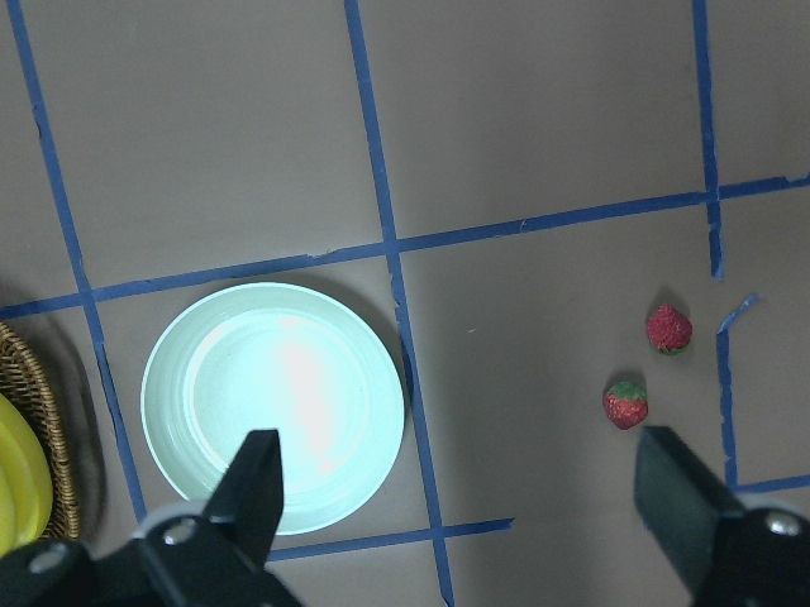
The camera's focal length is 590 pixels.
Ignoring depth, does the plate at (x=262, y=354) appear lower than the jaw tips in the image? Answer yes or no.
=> no
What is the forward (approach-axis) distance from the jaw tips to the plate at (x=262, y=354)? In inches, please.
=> 11.3 inches
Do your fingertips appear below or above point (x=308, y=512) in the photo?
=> above
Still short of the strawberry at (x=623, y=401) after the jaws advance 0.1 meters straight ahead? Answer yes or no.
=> yes
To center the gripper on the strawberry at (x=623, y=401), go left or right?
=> right
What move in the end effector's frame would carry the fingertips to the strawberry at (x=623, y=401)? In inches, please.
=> right: 5.4 inches, then down: 3.6 inches, then forward: 10.5 inches
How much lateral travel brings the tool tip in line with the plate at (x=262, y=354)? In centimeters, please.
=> left: 13.5 centimeters
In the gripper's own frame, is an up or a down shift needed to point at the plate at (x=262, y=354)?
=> down
